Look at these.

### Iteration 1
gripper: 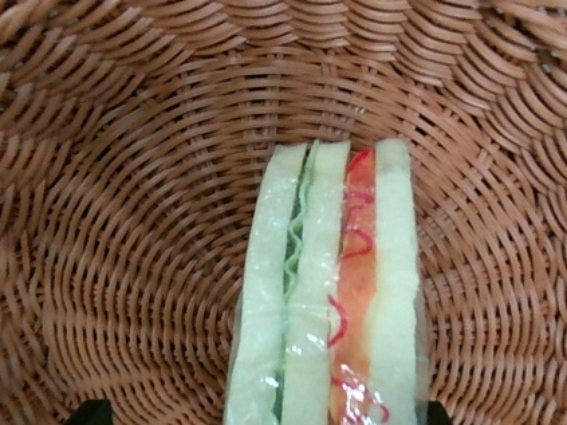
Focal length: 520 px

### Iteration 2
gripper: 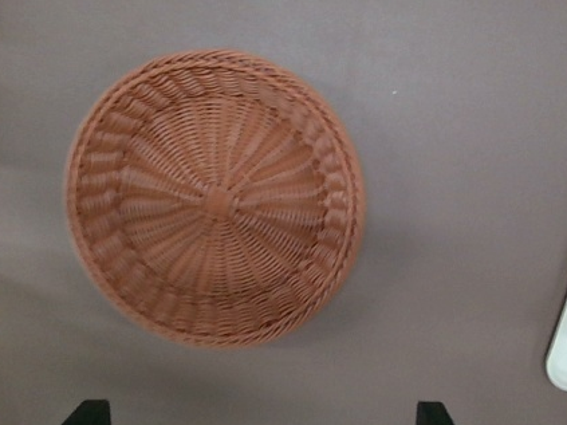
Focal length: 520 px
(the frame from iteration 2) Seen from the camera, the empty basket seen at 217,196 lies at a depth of 22 inches.
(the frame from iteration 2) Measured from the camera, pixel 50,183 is 22 inches away.
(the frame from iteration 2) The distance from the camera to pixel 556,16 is 20 inches.
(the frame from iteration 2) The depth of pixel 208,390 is 24 inches.
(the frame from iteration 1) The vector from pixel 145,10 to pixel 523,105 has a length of 5 inches.
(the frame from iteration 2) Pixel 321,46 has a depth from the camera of 21 inches.
